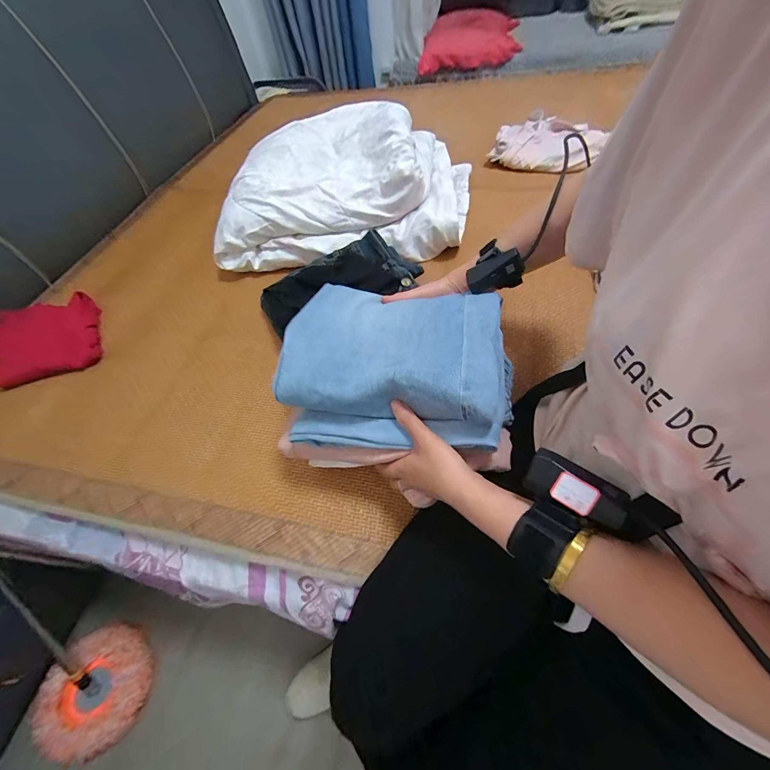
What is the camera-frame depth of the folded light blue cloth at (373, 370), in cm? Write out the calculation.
Opposite edges: (276, 368), (512, 368)
Real span parallel to the image plane ≈ 28.1 cm
Apparent span = 512 - 276 = 236 px
Focal length ≈ 330 px
Depth = focal length * real span / apparent span = 330 * 28.1 / 236 = 39.3 cm
